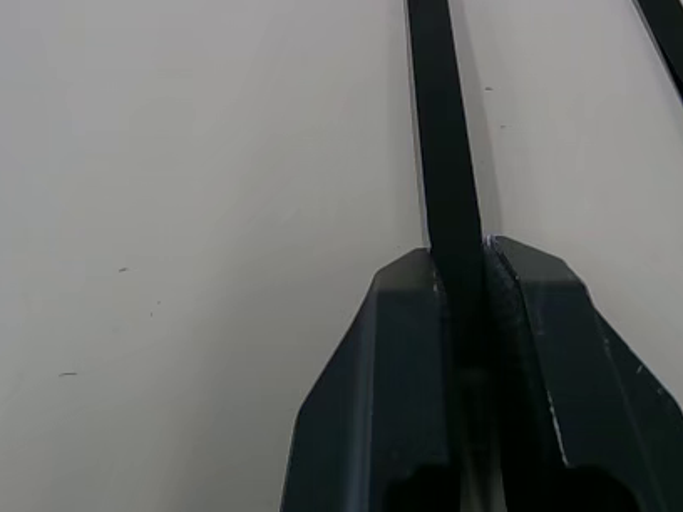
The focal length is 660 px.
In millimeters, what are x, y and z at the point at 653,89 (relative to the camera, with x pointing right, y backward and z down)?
(57, -113, -30)

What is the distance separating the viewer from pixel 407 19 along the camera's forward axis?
0.123 metres

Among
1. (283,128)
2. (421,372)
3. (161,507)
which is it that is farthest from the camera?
(283,128)

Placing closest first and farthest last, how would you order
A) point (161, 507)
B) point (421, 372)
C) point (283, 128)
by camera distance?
1. point (421, 372)
2. point (161, 507)
3. point (283, 128)

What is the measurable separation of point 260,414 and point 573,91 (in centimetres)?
7.7

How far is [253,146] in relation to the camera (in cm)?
11.1

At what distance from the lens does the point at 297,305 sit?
98 mm

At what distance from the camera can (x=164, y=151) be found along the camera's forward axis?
11.2cm

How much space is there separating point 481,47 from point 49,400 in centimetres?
9.2

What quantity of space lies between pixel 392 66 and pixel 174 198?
4.5 centimetres

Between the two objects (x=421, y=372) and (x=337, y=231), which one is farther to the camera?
(x=337, y=231)

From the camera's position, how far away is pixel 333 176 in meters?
0.108

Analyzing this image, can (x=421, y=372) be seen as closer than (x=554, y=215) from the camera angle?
Yes

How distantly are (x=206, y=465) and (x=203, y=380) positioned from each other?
0.038 feet

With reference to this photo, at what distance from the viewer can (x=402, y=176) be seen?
0.107 meters

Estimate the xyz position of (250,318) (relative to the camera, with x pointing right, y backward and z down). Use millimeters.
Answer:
(-13, -98, 9)

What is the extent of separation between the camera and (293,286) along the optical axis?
100 millimetres

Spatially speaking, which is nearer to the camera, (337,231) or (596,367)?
(596,367)

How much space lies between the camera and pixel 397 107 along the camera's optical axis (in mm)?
114

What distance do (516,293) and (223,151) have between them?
58 millimetres

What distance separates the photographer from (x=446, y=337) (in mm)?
69

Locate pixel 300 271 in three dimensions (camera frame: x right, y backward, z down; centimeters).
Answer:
(-0.6, -10.1, 0.2)

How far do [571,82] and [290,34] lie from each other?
0.053 meters
